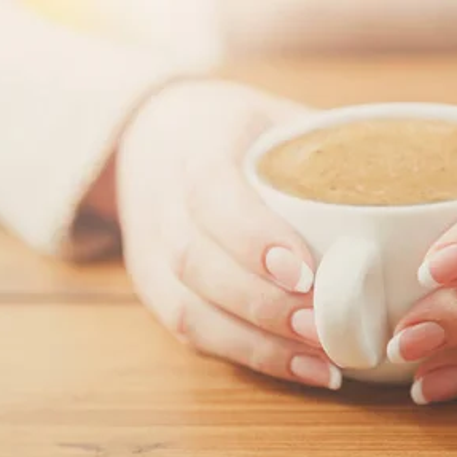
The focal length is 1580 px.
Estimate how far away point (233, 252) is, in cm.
48.6
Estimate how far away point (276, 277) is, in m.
0.470
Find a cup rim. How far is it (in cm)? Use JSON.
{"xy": [387, 112], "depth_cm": 50.9}
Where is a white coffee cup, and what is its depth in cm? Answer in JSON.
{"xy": [371, 241], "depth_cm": 44.4}
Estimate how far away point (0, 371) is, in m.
0.512
